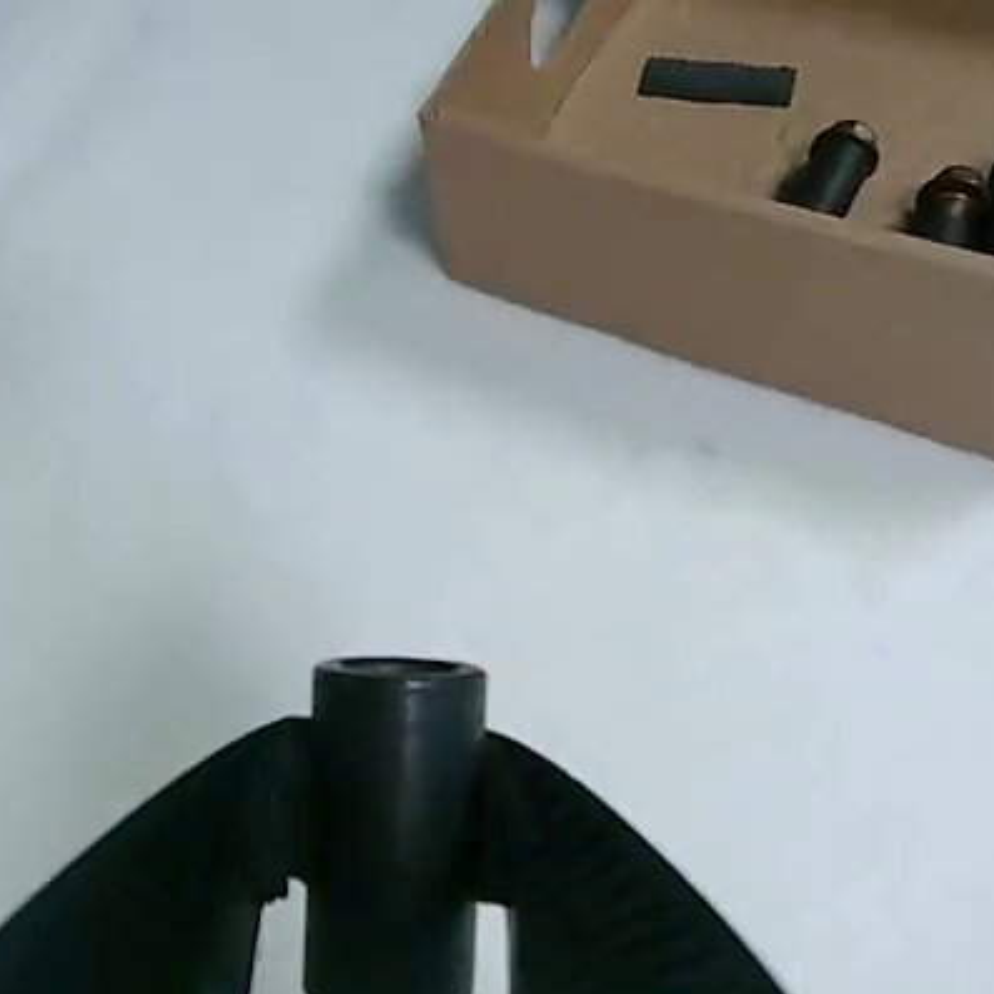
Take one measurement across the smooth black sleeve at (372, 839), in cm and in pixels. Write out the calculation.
True size ≈ 1.7 cm
Endpoints: (317, 838), (465, 842)
Size in pixels = √((465 − 317)² + (842 − 838)²) = 148 px
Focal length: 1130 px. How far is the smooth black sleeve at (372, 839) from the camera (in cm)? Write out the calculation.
Distance = focal length × true size / size in pixels = 1130 × 1.7 / 148 = 13.0 cm
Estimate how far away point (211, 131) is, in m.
0.407
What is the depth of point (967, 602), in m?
0.292
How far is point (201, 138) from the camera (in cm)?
40.7
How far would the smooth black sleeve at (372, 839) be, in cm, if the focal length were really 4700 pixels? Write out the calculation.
Distance = focal length × true size / size in pixels = 4700 × 1.7 / 148 = 54.0 cm
